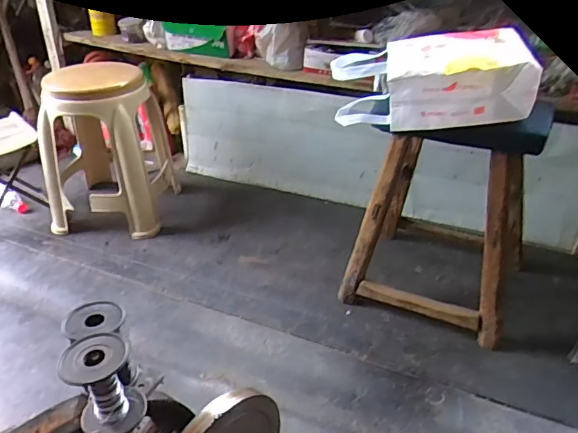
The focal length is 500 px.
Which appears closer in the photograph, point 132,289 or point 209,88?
point 132,289

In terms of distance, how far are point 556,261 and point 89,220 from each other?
3.803 ft

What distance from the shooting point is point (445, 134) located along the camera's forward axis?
887mm

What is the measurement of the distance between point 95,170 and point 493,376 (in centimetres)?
117.3

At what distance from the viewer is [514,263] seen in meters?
1.06

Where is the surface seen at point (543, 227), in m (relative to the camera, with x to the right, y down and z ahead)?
(0.569, 0.026, 1.121)

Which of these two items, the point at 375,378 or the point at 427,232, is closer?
the point at 375,378

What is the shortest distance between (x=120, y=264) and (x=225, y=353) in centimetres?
39.9

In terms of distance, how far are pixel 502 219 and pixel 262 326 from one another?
0.55 meters

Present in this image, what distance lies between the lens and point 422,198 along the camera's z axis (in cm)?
131.2

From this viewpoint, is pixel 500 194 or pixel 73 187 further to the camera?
pixel 73 187

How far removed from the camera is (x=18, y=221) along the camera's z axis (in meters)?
1.38

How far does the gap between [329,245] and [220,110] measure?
0.51 metres

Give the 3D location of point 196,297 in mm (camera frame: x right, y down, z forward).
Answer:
(-219, 191, 1184)

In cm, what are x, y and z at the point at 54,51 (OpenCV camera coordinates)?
(-69.8, -49.2, 149.2)

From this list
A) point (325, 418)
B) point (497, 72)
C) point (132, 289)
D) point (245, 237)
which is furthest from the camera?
point (245, 237)

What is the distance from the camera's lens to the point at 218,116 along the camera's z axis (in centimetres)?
145.8

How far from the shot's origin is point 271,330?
1092 mm

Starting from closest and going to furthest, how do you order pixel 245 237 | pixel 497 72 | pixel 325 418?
pixel 497 72, pixel 325 418, pixel 245 237

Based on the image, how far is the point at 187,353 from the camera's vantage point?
3.471 feet

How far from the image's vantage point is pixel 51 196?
1311mm

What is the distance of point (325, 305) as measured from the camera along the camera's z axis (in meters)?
1.16

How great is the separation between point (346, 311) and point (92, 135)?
88.8 cm
